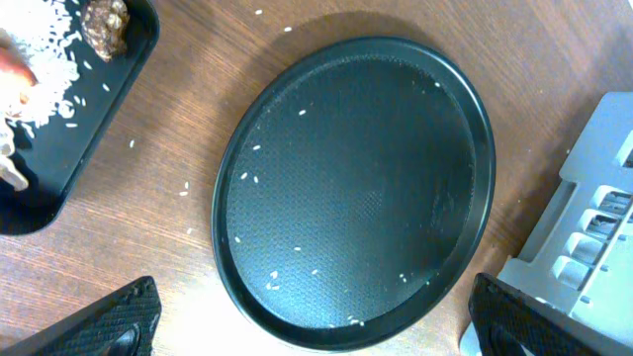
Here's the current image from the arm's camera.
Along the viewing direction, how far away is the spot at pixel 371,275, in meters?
0.41 meters.
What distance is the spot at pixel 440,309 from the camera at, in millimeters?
480 millimeters.
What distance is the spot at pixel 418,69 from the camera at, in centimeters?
36 centimeters.
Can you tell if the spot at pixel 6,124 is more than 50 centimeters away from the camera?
No.
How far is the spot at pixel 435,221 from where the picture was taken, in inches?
17 inches.
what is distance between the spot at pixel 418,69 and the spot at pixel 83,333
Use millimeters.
369 millimeters.
